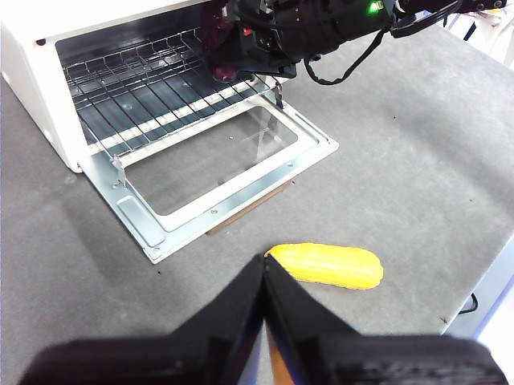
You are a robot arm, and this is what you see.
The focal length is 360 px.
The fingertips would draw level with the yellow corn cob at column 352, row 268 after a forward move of 24 cm.
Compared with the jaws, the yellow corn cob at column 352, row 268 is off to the right.
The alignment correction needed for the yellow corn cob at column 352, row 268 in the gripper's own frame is 10 cm to the right and 15 cm down.
